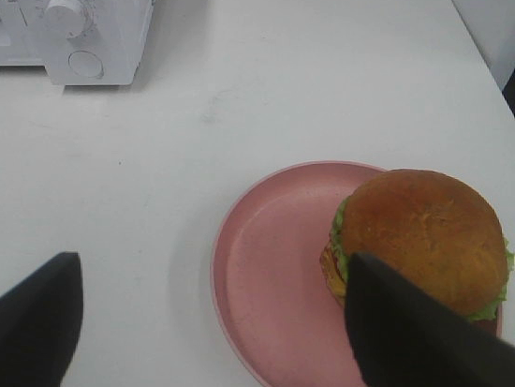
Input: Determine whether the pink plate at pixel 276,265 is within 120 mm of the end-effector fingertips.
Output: No
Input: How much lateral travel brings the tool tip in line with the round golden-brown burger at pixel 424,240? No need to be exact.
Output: Right 126 mm
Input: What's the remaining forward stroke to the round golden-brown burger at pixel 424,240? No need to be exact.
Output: 139 mm
